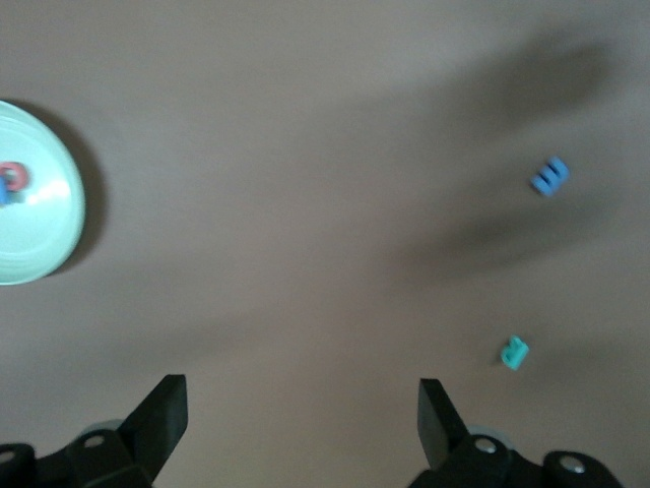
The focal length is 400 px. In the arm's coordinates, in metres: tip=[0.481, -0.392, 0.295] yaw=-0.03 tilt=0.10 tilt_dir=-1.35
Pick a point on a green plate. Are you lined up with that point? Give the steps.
Green plate: at (42, 224)
Going straight down, the gripper lands at: (313, 254)
Offset right in the image: about -0.303 m
Offset up in the image: about 0.044 m
Image right, in the arm's axes = (cos(yaw), sin(yaw)) = (cos(-0.03), sin(-0.03)) = (1.000, -0.030)
Image up, in the arm's axes = (-sin(yaw), cos(yaw)) = (0.030, 1.000)
Move = offset right * image right + offset up * image up = -0.303 * (1.000, -0.030) + 0.044 * (0.030, 1.000) = (-0.302, 0.053) m
Target = tip + move = (0.481, -0.392) + (-0.302, 0.053) = (0.179, -0.339) m
Distance to move = sqrt((-0.302)^2 + 0.053^2) = 0.307 m
Lined up (within 0.02 m)? 0.307 >= 0.02, so no
